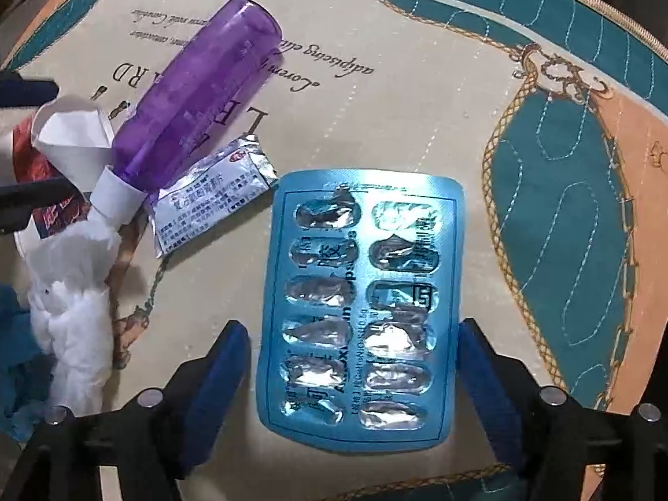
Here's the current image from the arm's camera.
Which object has less sideways clearance from the picture's right border, the blue blister pack or the bottle at (194, 97)?
The blue blister pack

From the camera's view, is it untrue that the blue blister pack is not to the left of the bottle at (194, 97)?
No

With a gradient filter shading the upper part of the frame, which of the bottle at (194, 97) or the blue blister pack receives heavier shading?
The bottle

